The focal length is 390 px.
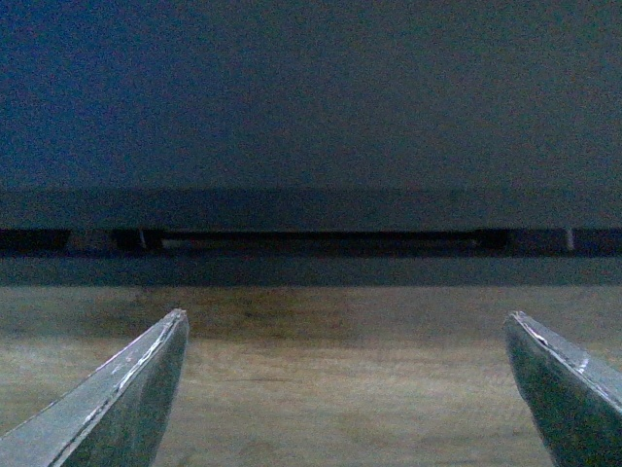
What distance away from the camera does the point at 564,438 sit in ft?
0.264

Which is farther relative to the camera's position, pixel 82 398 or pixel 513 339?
pixel 513 339

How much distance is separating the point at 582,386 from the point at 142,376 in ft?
0.286

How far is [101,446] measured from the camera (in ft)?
0.219

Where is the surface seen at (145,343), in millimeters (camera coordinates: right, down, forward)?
(-36, 23, 83)

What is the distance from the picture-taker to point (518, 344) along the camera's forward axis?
0.095m

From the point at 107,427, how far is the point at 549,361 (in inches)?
3.52

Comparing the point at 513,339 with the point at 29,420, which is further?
the point at 513,339

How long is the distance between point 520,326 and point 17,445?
10.3 centimetres

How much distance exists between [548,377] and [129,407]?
0.088 meters

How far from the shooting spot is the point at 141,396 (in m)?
0.078

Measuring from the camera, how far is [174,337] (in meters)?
0.092

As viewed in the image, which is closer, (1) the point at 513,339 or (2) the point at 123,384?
(2) the point at 123,384

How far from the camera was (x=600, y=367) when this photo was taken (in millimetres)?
76

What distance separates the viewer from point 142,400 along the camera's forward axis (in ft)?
0.257

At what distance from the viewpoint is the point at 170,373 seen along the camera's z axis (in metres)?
0.091

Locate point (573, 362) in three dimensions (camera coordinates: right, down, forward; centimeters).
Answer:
(5.4, 2.5, 7.8)

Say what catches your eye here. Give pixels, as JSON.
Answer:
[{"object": "dark deck", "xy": [311, 97]}]
